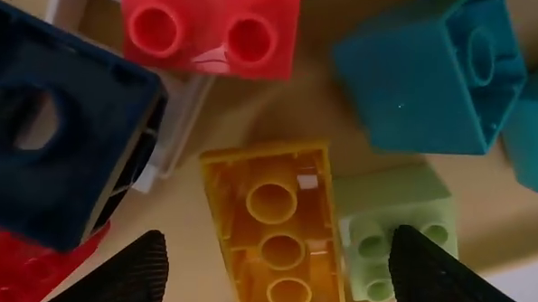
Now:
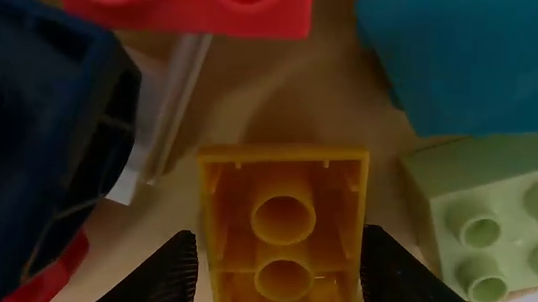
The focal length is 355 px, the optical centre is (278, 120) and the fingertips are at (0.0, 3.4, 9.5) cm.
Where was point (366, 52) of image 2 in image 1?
[339, 84]
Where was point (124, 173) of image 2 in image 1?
[146, 168]
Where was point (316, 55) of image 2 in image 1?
[301, 82]
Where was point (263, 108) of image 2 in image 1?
[257, 121]
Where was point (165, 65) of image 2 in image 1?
[184, 84]
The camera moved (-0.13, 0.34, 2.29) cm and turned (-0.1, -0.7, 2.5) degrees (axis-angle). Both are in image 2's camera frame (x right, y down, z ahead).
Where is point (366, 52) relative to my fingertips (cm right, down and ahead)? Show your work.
In image 1: (339, 84)
Lens distortion: small
Without the rotation = (339, 84) rotated by (0.1, 0.7, -2.5) degrees = (342, 81)
Shift in y = 81 - 52 = 29 px
Pixels from centre = 81 - 120 = -39 px
Depth = (focal length · move down - pixels from centre · move ahead) / shift = (355 · 0.34 - (-39) · 2.29) / 29 = (120.7 - (-89.31)) / 29 = 210.01 / 29 = 7.2 cm
Right of the camera = (x - centre x) · depth / focal length = (366 - 278) · 7.2 / 355 = 1.8 cm
Down from the camera = (y - centre y) · depth / focal length = (52 - 120) · 7.2 / 355 = -1.4 cm
Offset = (right, down, depth) - fingertips = (1.8, -1.4, 7.2) - (0.0, 3.4, 9.5) = (1.8, -4.8, -2.3) cm
Between the fingers? no
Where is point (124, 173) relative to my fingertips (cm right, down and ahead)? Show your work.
In image 1: (146, 168)
Lens distortion: small
Without the rotation = (146, 168) rotated by (0.1, 0.7, -2.5) degrees = (153, 173)
Shift in x = 153 - 124 = 29 px
Pixels from centre = 153 - 278 = -125 px
Depth = (focal length · move right - pixels from centre · move ahead) / shift = (355 · (-0.13) - (-125) · 2.29) / 29 = (-46.15 - (-286.25)) / 29 = 240.1 / 29 = 8.3 cm
Right of the camera = (x - centre x) · depth / focal length = (124 - 278) · 8.3 / 355 = -3.6 cm
Down from the camera = (y - centre y) · depth / focal length = (173 - 120) · 8.3 / 355 = 1.2 cm
Offset = (right, down, depth) - fingertips = (-3.6, 1.2, 8.3) - (0.0, 3.4, 9.5) = (-3.6, -2.2, -1.2) cm
Between the fingers? no
